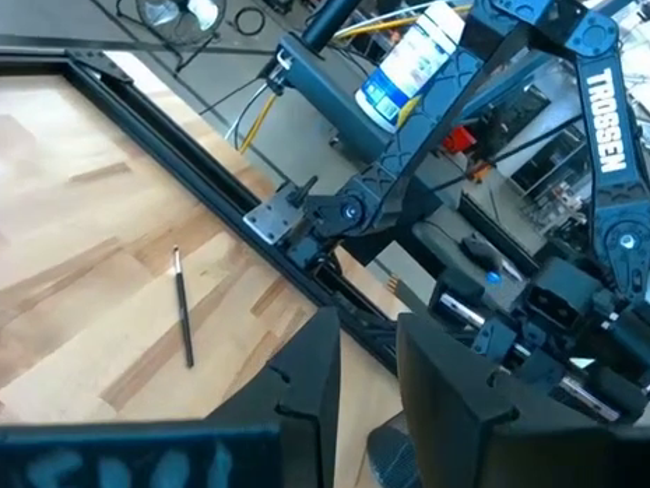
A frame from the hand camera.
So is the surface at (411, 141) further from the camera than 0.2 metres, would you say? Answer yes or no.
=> Yes.
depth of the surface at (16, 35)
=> 2.022 metres.
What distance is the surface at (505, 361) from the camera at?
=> 0.382 metres.
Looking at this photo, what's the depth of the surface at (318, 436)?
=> 0.062 metres.
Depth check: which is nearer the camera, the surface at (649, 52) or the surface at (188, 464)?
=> The surface at (188, 464).
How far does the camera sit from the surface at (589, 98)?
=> 0.409 metres.
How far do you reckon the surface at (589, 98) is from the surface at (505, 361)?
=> 0.251 metres.
